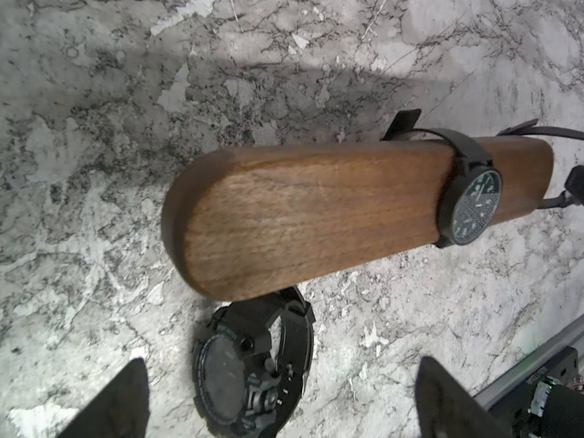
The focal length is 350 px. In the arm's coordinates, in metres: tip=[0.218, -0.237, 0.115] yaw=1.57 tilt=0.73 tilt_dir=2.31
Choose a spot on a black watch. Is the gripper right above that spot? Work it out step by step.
Black watch: pixel (250, 389)
Spot straight below the gripper: (169, 280)
Gap right in the image ≈ 0.022 m
Gap up in the image ≈ -0.038 m
Image right, in the arm's axes = (cos(yaw), sin(yaw)) = (cos(1.57), sin(1.57)) = (0.001, 1.000)
Image up, in the arm's axes = (-sin(yaw), cos(yaw)) = (-1.000, 0.001)
Move = gap right × image right + gap up × image up = 0.022 × (0.001, 1.000) + (-0.038) × (-1.000, 0.001) = (0.038, 0.022) m
Target = tip + move = (0.218, -0.237) + (0.038, 0.022) = (0.256, -0.215) m
Length of the move = √(0.038² + 0.022²) = 0.044 m
Lined up (within 0.02 m)? 0.044 ≥ 0.02, so no
